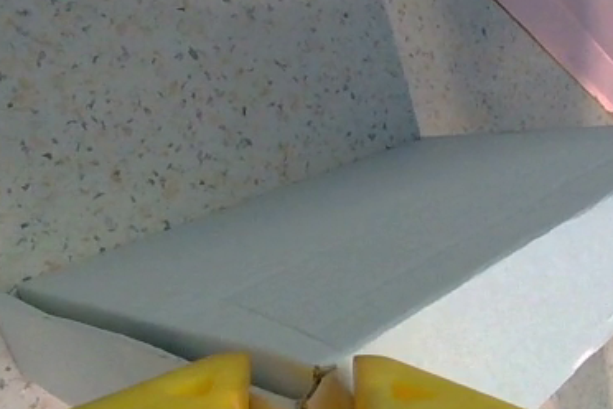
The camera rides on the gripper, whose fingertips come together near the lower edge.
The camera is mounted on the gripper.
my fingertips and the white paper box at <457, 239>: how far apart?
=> ~0.061 m.
